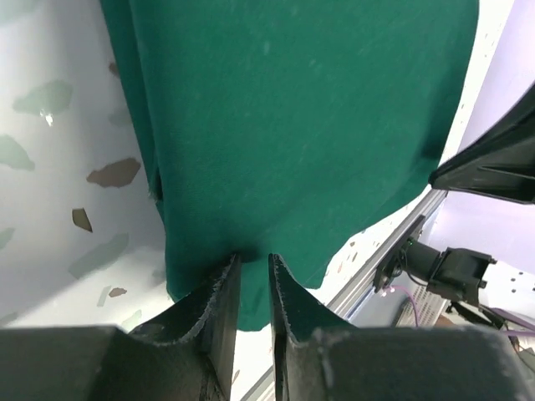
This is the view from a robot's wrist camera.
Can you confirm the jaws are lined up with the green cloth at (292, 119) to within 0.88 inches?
Nope.
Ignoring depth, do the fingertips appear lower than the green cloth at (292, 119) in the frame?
Yep.
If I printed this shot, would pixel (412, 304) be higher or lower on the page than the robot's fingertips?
Lower.
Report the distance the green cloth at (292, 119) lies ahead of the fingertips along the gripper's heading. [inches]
2.4 inches.
